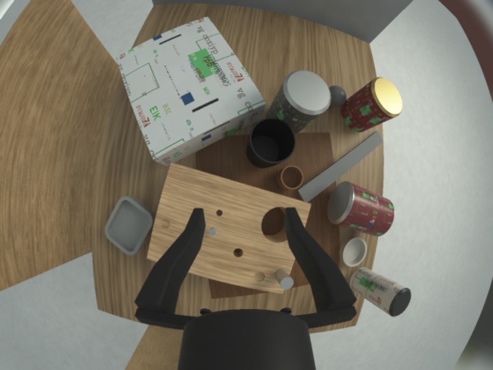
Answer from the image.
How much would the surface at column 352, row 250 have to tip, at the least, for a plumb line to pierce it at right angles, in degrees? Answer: 0
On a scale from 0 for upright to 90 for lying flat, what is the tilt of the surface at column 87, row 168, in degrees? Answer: 0
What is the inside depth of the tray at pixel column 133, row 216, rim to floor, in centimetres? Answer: 1.5
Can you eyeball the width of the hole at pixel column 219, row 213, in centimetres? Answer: 0.9
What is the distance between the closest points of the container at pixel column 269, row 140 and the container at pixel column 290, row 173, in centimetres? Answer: 1.3
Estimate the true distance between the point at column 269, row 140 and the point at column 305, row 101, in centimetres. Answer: 11.8
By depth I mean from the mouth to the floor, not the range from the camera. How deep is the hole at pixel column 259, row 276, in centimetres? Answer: 0.4
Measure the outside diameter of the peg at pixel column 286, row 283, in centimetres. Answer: 1.9
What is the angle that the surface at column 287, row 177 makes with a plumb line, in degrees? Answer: 90
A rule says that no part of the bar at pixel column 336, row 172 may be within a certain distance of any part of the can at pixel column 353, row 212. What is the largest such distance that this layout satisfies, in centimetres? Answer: 1.0
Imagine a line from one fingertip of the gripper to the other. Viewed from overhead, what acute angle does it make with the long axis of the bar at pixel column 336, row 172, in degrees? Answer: 32
